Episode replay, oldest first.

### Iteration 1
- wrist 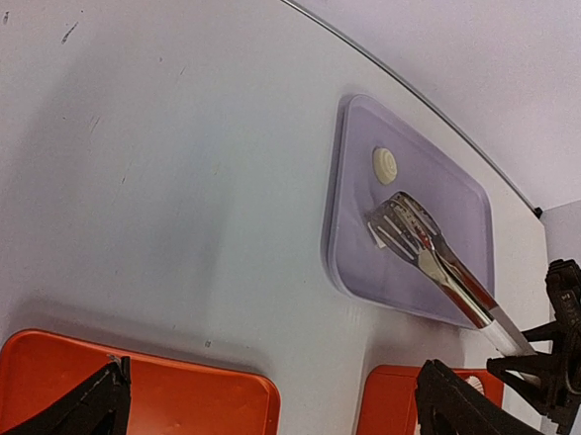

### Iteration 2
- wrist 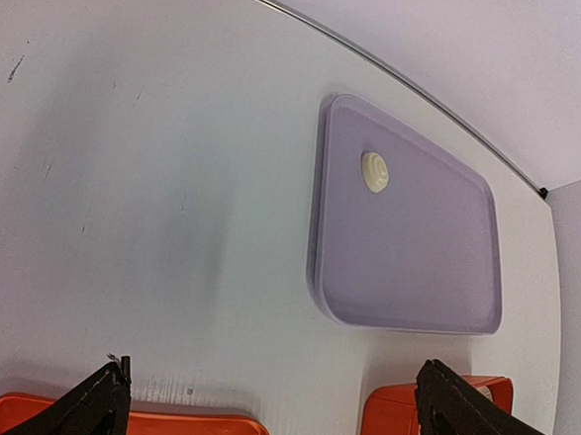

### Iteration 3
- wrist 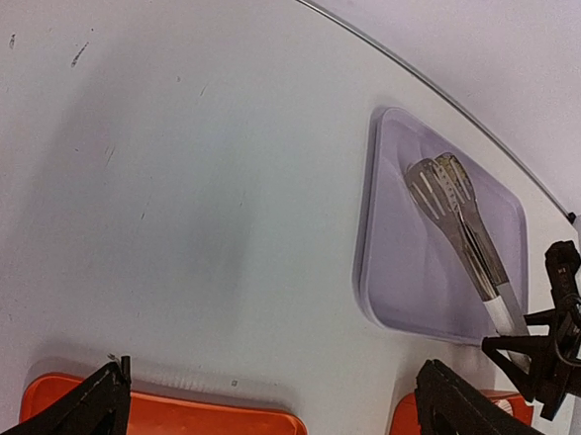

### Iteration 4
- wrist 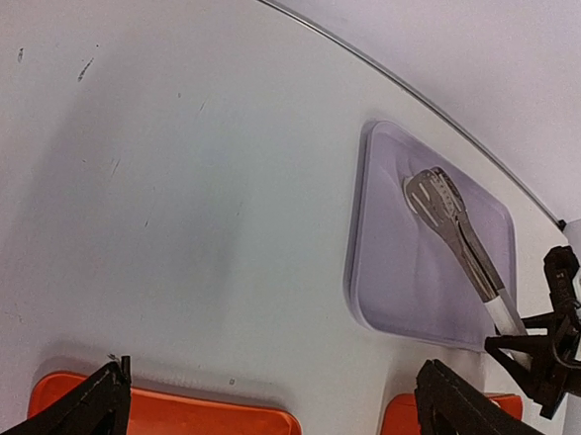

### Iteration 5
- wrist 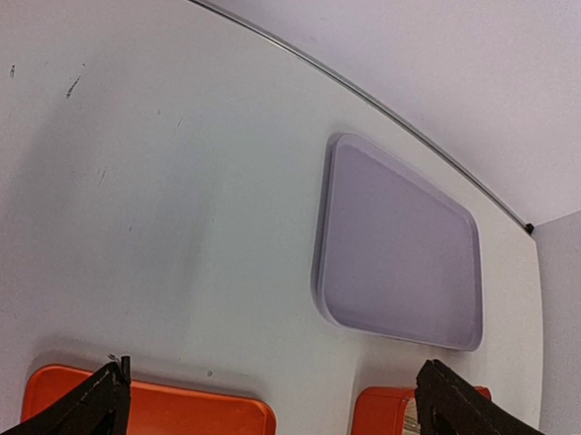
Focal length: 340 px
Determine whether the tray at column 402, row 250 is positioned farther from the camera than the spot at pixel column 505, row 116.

nope

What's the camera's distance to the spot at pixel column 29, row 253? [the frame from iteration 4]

16.9 cm

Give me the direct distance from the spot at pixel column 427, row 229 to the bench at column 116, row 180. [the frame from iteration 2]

30.3 cm

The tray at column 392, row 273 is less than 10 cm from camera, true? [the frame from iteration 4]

nope

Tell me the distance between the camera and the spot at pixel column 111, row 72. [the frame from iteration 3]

20.9 cm

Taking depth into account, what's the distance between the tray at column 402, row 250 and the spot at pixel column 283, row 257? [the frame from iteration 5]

16.6 cm

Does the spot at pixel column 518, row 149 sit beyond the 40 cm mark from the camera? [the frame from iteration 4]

yep

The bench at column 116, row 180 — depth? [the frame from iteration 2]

20.1 cm

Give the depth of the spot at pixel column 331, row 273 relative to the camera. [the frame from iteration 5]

31.7 cm

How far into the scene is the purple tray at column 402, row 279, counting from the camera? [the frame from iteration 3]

28.6 cm

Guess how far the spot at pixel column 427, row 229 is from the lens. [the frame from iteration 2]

34.7 cm

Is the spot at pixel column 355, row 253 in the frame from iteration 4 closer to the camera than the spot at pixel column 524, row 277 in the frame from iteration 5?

yep

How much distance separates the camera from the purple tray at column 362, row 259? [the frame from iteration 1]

30.1 cm

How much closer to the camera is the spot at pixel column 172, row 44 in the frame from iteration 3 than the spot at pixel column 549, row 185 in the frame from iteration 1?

39.3 cm

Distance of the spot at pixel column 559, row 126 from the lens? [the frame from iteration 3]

42.8 cm

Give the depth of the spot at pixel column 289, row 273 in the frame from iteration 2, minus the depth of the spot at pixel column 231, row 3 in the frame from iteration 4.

-6.1 cm

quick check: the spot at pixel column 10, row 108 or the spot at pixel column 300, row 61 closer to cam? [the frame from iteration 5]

the spot at pixel column 10, row 108

